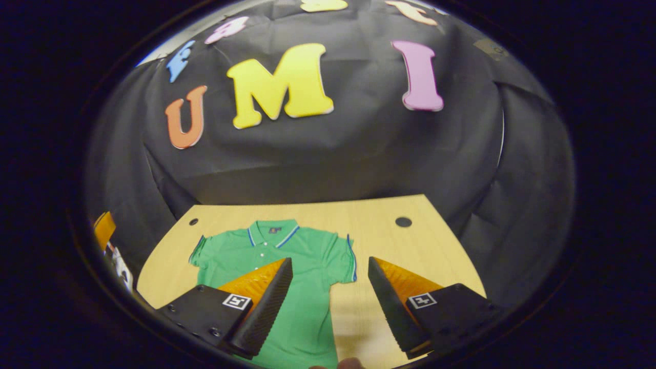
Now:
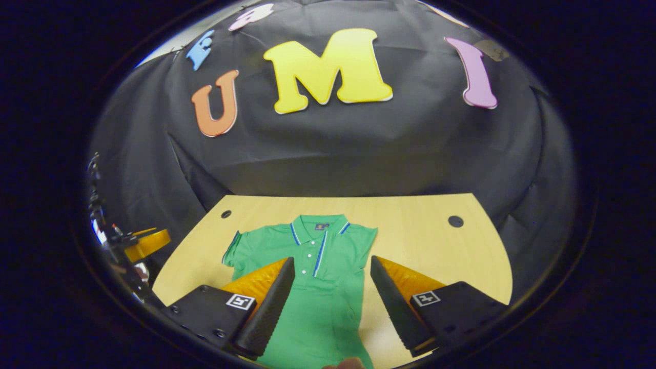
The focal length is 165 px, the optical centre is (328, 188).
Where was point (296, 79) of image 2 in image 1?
[252, 96]
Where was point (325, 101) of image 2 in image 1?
[275, 116]
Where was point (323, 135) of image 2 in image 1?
[273, 147]
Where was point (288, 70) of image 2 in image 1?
[246, 88]
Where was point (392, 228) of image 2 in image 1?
[338, 229]
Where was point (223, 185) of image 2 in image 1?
[190, 195]
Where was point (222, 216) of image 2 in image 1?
[190, 223]
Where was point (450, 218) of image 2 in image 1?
[397, 219]
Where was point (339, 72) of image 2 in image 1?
[288, 88]
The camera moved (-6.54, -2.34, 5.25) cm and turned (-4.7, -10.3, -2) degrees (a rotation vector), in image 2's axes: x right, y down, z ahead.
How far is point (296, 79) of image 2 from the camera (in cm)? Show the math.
Match in image 1: (252, 96)
Lens distortion: too large to triangulate
Estimated depth ≈ 36.7 cm
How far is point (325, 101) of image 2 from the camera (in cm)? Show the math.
Match in image 1: (275, 116)
Lens distortion: too large to triangulate
Estimated depth ≈ 39.5 cm
